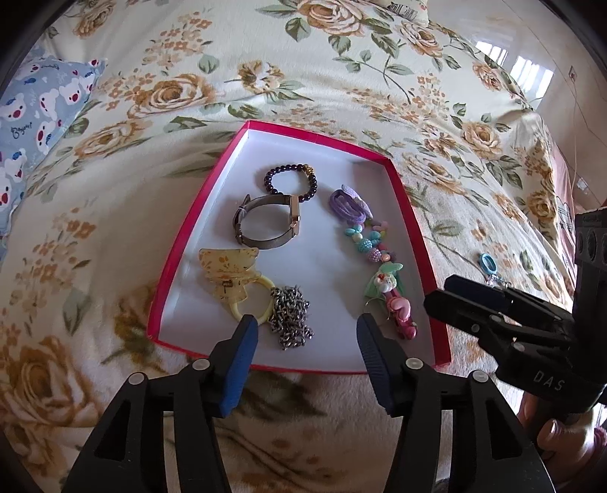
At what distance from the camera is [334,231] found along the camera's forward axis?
0.23m

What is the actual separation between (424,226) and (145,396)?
321 millimetres

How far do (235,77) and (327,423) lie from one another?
56.0 centimetres

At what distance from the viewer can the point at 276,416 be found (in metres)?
0.14

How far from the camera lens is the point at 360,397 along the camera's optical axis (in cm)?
14.6

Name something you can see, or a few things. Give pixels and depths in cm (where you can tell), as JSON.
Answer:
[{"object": "silver chain", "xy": [290, 317]}, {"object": "red box", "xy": [407, 212], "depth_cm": 24.8}, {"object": "colourful bead string", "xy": [366, 242]}, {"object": "dark bead bracelet", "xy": [290, 182]}, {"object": "watch", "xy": [266, 223], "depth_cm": 21.1}]

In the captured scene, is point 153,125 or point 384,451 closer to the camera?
point 384,451

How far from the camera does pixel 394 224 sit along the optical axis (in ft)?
0.84

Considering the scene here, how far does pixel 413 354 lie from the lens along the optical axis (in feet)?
0.55

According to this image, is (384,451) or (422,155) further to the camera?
(422,155)

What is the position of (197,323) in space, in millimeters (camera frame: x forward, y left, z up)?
(145, 77, -44)

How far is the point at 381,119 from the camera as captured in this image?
0.46 metres

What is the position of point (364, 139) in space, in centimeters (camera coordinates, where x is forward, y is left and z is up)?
(38.0, -10.5, 22.1)

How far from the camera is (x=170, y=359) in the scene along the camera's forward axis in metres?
0.13

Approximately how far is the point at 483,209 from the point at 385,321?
36.1cm

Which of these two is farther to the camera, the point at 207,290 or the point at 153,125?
the point at 153,125

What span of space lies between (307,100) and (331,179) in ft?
0.94

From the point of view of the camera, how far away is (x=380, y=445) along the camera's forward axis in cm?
12.5
